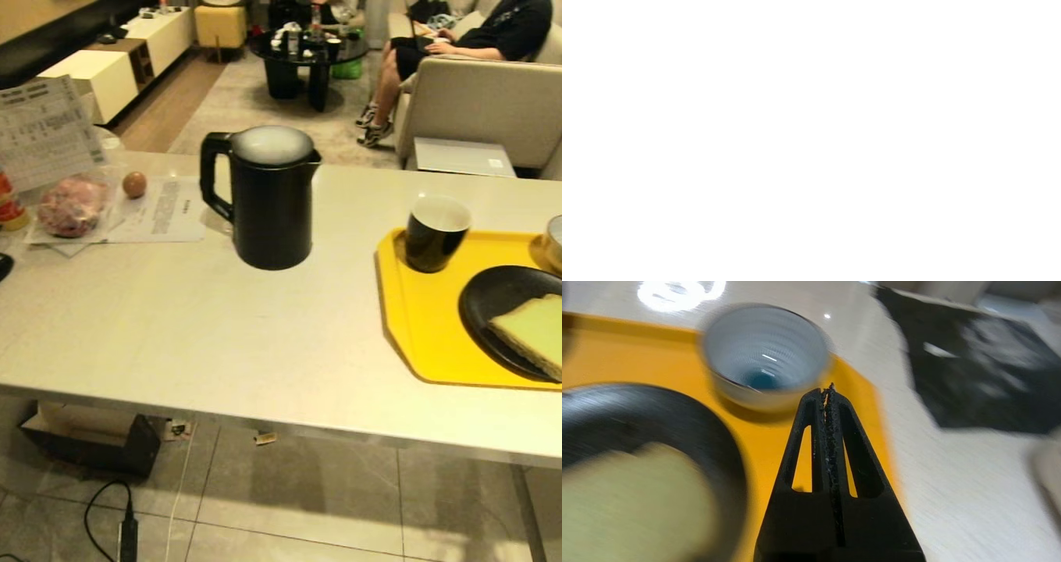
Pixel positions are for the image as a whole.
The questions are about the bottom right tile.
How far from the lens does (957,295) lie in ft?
4.83

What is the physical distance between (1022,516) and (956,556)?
89 millimetres

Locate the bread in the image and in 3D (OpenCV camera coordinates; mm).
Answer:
(602,503), at (-135, 53, 193)

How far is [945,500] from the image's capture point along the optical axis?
0.956 ft

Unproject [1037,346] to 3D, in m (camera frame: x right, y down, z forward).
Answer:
(0.350, -0.117, 0.502)

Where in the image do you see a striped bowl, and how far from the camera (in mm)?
[766,354], 312 mm

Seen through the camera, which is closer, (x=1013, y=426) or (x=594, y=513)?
(x=594, y=513)

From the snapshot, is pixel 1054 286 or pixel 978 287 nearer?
pixel 978 287

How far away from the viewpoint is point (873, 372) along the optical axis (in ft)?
1.23

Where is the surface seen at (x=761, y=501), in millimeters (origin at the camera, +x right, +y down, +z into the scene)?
(-40, 62, 245)

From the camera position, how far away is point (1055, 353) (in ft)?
1.65

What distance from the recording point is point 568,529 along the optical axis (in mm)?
178

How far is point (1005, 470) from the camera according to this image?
13.00 inches

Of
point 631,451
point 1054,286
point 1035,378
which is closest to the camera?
point 631,451

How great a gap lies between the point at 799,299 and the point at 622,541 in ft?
1.19

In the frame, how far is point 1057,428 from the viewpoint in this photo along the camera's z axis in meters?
0.39

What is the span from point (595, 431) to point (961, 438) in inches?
13.69

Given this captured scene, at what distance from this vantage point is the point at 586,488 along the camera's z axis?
0.645ft

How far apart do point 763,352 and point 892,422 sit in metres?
0.15
